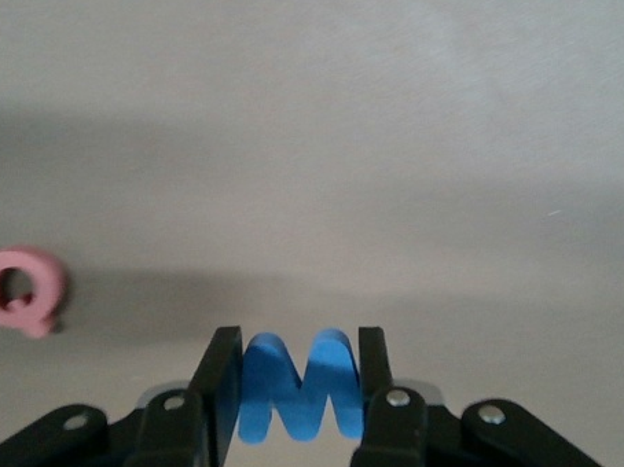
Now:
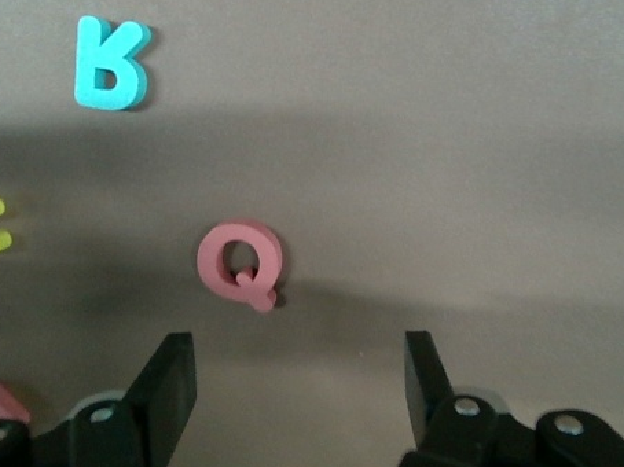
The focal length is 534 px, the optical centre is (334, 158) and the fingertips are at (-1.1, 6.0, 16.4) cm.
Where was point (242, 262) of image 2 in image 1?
[20, 289]
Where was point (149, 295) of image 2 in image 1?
out of view
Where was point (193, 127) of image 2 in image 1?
out of view
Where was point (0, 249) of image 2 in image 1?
out of view
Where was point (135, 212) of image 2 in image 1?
out of view
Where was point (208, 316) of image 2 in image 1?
out of view
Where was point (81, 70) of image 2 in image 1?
out of view
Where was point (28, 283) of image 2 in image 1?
out of view
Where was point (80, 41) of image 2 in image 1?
out of view
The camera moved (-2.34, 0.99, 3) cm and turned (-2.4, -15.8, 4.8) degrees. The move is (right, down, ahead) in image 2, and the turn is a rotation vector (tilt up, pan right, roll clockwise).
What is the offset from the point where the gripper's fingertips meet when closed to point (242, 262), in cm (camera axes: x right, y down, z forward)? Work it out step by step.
Match in image 1: (20, 289)
Lens distortion: small, but the shift is too small to rely on once the turn is undone
Depth by eye ≈ 21.4 cm
Right of the camera = (x - centre x) * depth / focal length = (242 - 334) * 21.4 / 534 = -3.7 cm
Down from the camera = (y - centre y) * depth / focal length = (262 - 158) * 21.4 / 534 = 4.2 cm
Offset = (right, down, depth) - fingertips = (-3.7, 4.2, 21.4) - (-1.1, 6.0, 16.4) = (-2.6, -1.8, 5.0) cm
Between the fingers? no
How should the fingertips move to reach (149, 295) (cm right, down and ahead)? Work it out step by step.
Match in image 1: out of view, so can't triangulate
Depth by eye ≈ 22.0 cm
Right of the camera = (x - centre x) * depth / focal length = (149 - 334) * 22.0 / 534 = -7.6 cm
Down from the camera = (y - centre y) * depth / focal length = (295 - 158) * 22.0 / 534 = 5.6 cm
Offset = (right, down, depth) - fingertips = (-7.6, 5.6, 22.0) - (-1.1, 6.0, 16.4) = (-6.5, -0.4, 5.6) cm
Between the fingers? no
